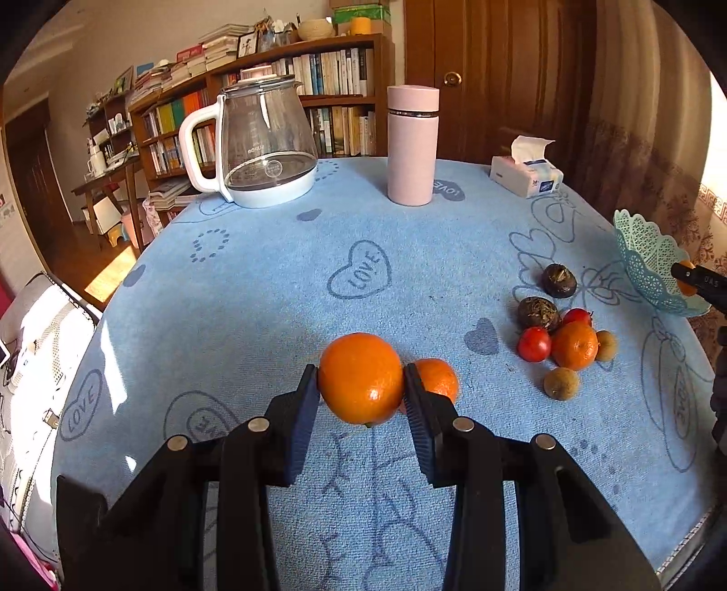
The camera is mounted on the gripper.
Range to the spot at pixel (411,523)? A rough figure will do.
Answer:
It's 0.12m away.
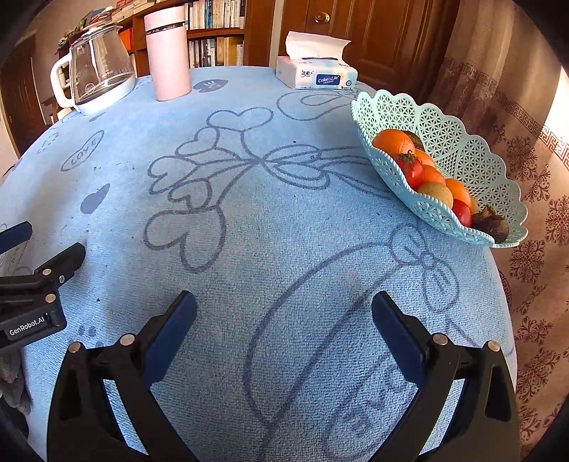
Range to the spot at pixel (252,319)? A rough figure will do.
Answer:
It's 0.11m away.
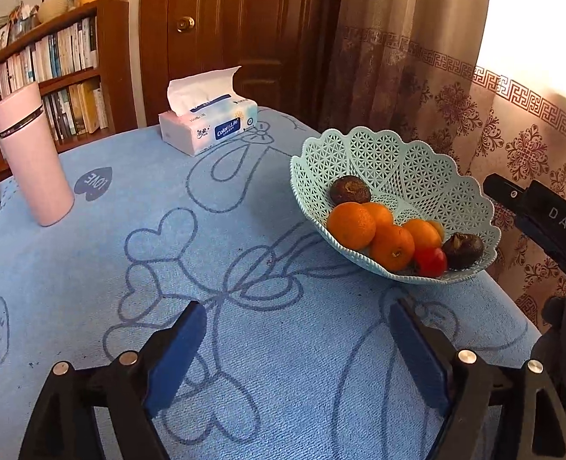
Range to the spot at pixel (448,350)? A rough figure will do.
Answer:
It's 0.07m away.
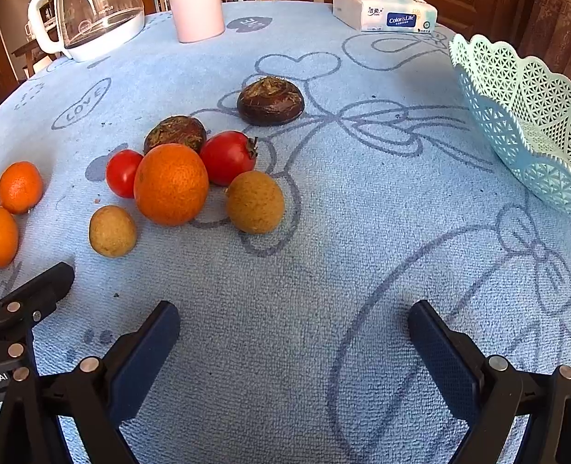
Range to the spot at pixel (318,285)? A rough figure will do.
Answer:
It's 0.12m away.
